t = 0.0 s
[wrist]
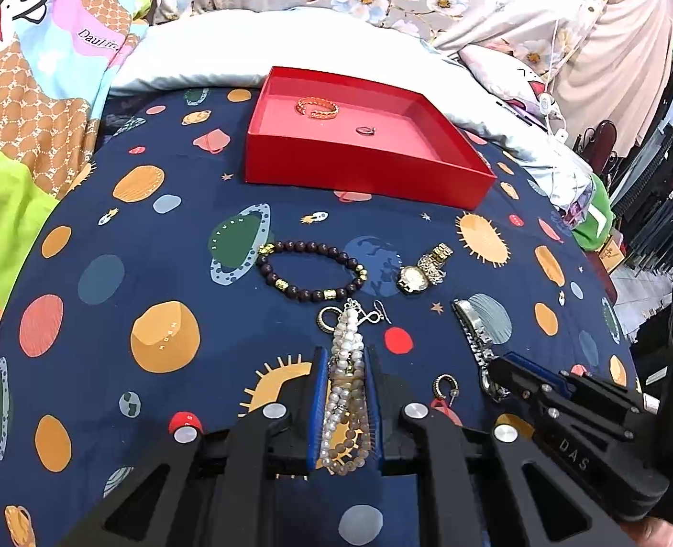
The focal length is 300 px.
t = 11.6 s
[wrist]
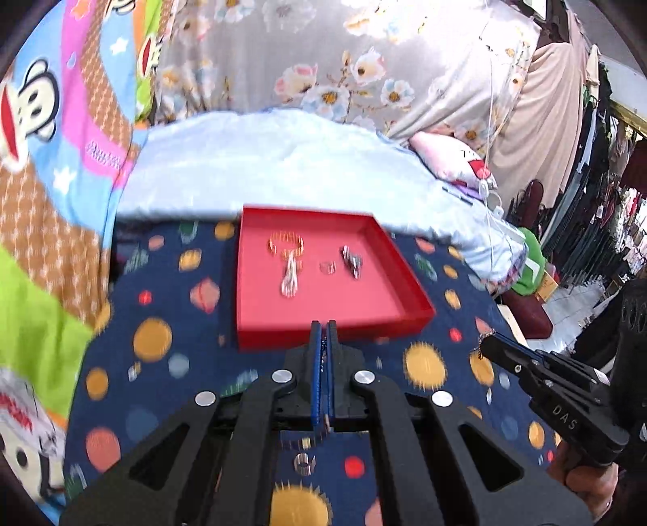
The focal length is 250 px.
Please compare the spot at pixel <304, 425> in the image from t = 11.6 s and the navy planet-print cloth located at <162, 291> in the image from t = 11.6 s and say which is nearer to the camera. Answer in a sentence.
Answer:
Comparing the spot at pixel <304, 425> in the image from t = 11.6 s and the navy planet-print cloth located at <162, 291> in the image from t = 11.6 s, the smaller distance from the camera belongs to the spot at pixel <304, 425> in the image from t = 11.6 s.
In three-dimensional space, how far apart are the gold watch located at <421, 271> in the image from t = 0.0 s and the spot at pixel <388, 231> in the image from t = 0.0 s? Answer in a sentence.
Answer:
Measured in 3D, the distance from the gold watch located at <421, 271> in the image from t = 0.0 s to the spot at pixel <388, 231> in the image from t = 0.0 s is 4.6 centimeters.
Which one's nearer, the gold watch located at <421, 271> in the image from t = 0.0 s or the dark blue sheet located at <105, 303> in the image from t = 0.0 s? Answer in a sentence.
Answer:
Between the gold watch located at <421, 271> in the image from t = 0.0 s and the dark blue sheet located at <105, 303> in the image from t = 0.0 s, the one that comes first in depth is the dark blue sheet.
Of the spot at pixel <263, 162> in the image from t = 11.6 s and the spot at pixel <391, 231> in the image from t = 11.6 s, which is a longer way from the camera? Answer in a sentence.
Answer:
Ranking the spot at pixel <263, 162> in the image from t = 11.6 s and the spot at pixel <391, 231> in the image from t = 11.6 s by depth, the farther comes out as the spot at pixel <263, 162> in the image from t = 11.6 s.
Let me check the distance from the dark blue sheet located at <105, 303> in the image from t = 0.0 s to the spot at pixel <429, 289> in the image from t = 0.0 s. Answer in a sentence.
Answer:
In the real scene, the dark blue sheet located at <105, 303> in the image from t = 0.0 s and the spot at pixel <429, 289> in the image from t = 0.0 s are separated by 23.3 centimeters, point to point.
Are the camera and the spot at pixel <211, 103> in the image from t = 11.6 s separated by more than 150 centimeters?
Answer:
No.
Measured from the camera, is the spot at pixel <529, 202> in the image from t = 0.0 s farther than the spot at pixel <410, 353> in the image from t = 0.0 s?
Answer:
Yes.
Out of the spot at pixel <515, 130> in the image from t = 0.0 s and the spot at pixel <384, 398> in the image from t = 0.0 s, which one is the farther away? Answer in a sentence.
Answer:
Between the spot at pixel <515, 130> in the image from t = 0.0 s and the spot at pixel <384, 398> in the image from t = 0.0 s, the object deeper in the scene is the spot at pixel <515, 130> in the image from t = 0.0 s.
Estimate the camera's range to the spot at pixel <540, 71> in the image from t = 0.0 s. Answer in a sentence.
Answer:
Along the camera's viewing axis, the spot at pixel <540, 71> in the image from t = 0.0 s is 84.9 centimeters out.
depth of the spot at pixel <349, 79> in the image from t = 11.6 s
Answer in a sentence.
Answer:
Along the camera's viewing axis, the spot at pixel <349, 79> in the image from t = 11.6 s is 88.6 centimeters out.
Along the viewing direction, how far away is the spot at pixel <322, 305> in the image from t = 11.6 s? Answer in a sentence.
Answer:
The distance between the lens and the spot at pixel <322, 305> in the image from t = 11.6 s is 33.2 centimeters.
